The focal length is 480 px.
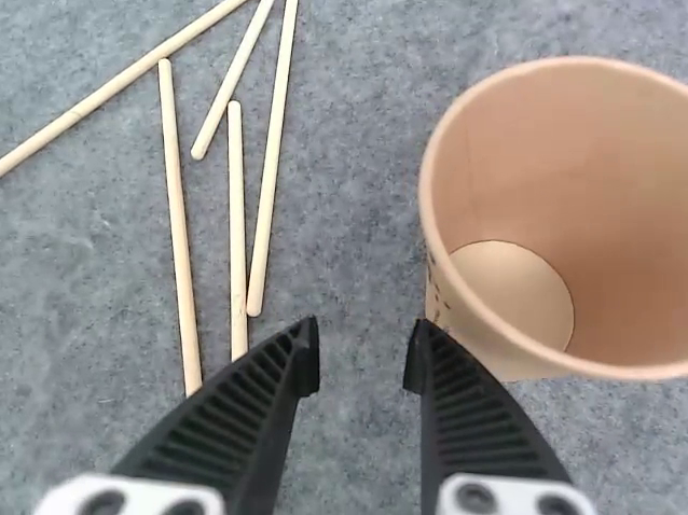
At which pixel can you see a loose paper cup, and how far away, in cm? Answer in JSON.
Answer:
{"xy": [538, 182], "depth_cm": 14.9}

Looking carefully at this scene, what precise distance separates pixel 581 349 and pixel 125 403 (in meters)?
0.156

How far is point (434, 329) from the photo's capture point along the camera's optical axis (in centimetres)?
12.5

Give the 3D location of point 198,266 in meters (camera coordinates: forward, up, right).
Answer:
(0.195, -0.004, -0.058)

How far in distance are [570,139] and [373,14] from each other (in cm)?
14.8

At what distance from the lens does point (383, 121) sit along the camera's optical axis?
0.216 m

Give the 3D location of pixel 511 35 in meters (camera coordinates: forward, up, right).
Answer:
(0.230, 0.106, 0.080)

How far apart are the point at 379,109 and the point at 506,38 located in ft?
0.238

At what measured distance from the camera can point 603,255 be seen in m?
0.148

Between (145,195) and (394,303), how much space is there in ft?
0.378

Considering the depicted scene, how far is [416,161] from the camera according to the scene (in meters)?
0.207

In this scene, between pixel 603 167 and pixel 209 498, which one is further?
pixel 603 167

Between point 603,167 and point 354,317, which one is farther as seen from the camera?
point 354,317

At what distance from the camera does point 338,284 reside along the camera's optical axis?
0.188 meters

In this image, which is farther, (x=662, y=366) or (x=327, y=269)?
(x=327, y=269)

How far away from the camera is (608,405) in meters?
0.166

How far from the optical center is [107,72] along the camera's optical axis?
9.33 inches

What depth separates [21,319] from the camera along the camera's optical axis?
0.192 meters
